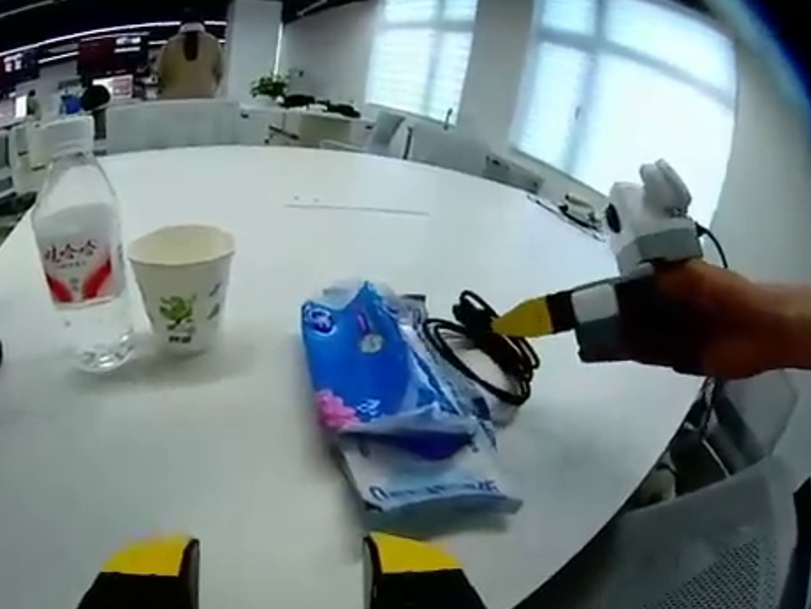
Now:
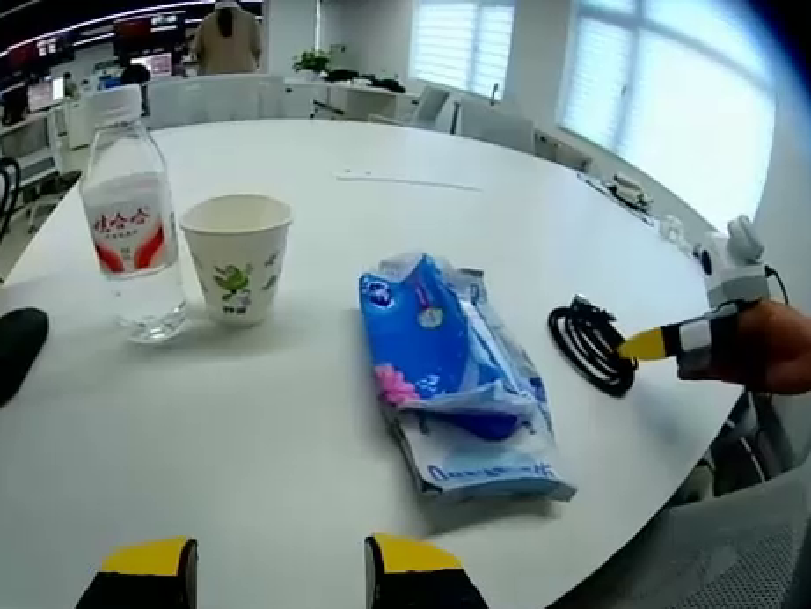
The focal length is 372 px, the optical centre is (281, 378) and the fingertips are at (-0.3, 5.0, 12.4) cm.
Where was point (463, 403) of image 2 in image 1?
[403, 424]
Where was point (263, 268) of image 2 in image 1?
[207, 298]
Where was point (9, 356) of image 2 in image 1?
out of view
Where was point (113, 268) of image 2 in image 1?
[62, 298]
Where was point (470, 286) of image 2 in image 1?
[413, 310]
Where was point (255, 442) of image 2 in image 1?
[201, 468]
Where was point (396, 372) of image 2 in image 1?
[336, 397]
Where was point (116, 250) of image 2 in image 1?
[66, 281]
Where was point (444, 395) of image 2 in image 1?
[384, 417]
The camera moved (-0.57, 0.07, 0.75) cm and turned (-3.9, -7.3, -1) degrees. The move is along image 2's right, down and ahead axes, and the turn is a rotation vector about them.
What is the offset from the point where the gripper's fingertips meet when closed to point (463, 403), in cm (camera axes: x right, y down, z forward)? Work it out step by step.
Match in image 1: (403, 424)
Lens distortion: too large to triangulate
Depth ≈ 18.4 cm
Right of the camera ≈ 9.9 cm
Down from the camera ≈ 1.4 cm
Offset = (right, down, depth) − fingertips = (9.9, 1.4, 18.4) − (-0.3, 5.0, 12.4) = (10.2, -3.6, 6.0) cm
Between the fingers? no
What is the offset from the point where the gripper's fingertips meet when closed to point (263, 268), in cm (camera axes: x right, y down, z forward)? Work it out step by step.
Match in image 1: (207, 298)
Lens distortion: small
With the camera's turn undone = (207, 298) rotated by (3.9, 7.3, 1) degrees = (256, 272)
Disparity in x = 256 − 263 = -7 px, too small to triangulate
Depth ≈ 23.2 cm
Right of the camera ≈ -1.2 cm
Down from the camera ≈ -7.0 cm
Offset = (right, down, depth) − fingertips = (-1.2, -7.0, 23.2) − (-0.3, 5.0, 12.4) = (-0.9, -12.0, 10.8) cm
Between the fingers? no
